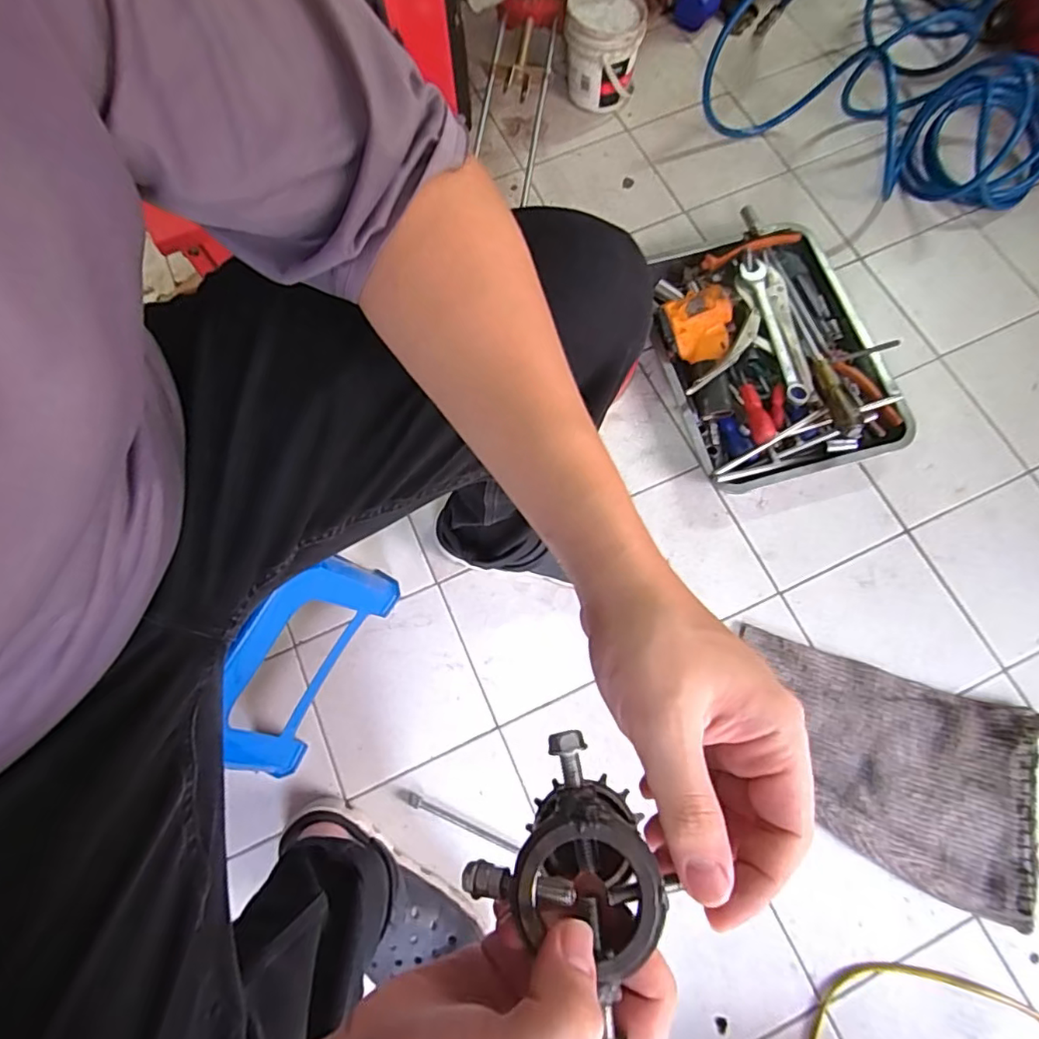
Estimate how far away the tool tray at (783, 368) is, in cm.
81.1
